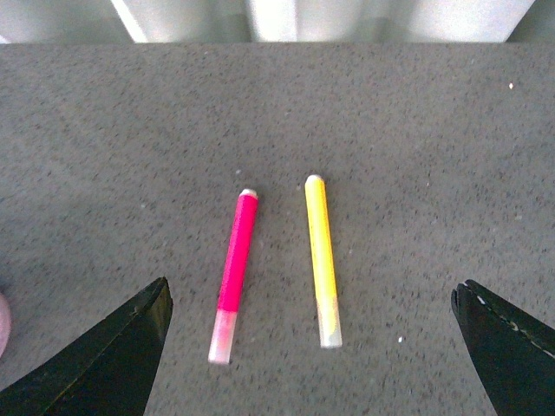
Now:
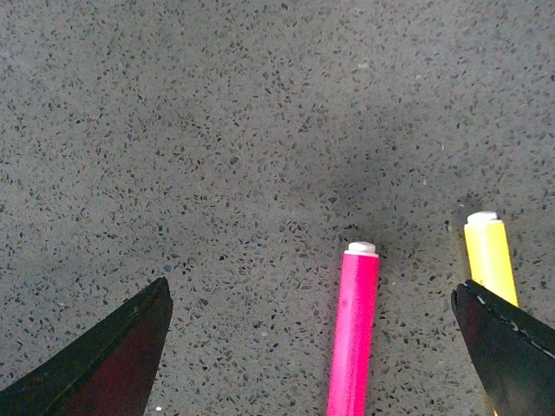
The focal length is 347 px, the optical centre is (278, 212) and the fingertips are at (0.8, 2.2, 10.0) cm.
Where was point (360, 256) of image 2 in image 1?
[245, 195]
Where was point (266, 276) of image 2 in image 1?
[197, 211]
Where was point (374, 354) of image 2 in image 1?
[253, 252]
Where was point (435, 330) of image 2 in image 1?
[288, 240]
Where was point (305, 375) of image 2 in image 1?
[213, 264]
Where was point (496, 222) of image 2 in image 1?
[320, 181]
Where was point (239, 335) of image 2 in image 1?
[179, 242]
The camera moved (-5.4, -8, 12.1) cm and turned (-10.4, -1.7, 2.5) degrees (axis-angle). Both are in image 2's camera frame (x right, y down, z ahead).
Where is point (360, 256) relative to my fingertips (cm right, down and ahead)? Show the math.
Same point in image 1: (245, 195)
Lens distortion: small
Without the rotation = (245, 195) rotated by (10.4, 1.7, -2.5) degrees = (253, 132)
Shift in y = 132 − 256 = -124 px
Pixels from centre = 132 − 212 = -80 px
Depth = (focal length × move down − pixels from centre × move ahead) / shift = (347 × (-8) − (-80) × 12.1) / (-124) = (-2776 − (-968)) / (-124) = -1808 / (-124) = 14.6 cm
Right of the camera = (x − centre x) × depth / focal length = (360 − 278) × 14.6 / 347 = 3.5 cm
Down from the camera = (y − centre y) × depth / focal length = (256 − 212) × 14.6 / 347 = 1.9 cm
Offset = (right, down, depth) − fingertips = (3.5, 1.9, 14.6) − (0.8, 2.2, 10.0) = (2.7, -0.3, 4.6) cm
If I closed now, would that point be between the fingertips? no
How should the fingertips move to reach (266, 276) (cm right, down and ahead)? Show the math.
Same point in image 1: (197, 211)
Lens distortion: small
Without the rotation = (197, 211) rotated by (10.4, 1.7, -2.5) degrees = (205, 151)
Shift in y = 151 − 276 = -125 px
Pixels from centre = 151 − 212 = -61 px
Depth = (focal length × move down − pixels from centre × move ahead) / shift = (347 × (-8) − (-61) × 12.1) / (-125) = (-2776 − (-738.1)) / (-125) = -2037.9 / (-125) = 16.3 cm
Right of the camera = (x − centre x) × depth / focal length = (266 − 278) × 16.3 / 347 = -0.6 cm
Down from the camera = (y − centre y) × depth / focal length = (276 − 212) × 16.3 / 347 = 3.0 cm
Offset = (right, down, depth) − fingertips = (-0.6, 3.0, 16.3) − (0.8, 2.2, 10.0) = (-1.4, 0.8, 6.3) cm
If I closed now, would that point be between the fingertips? no
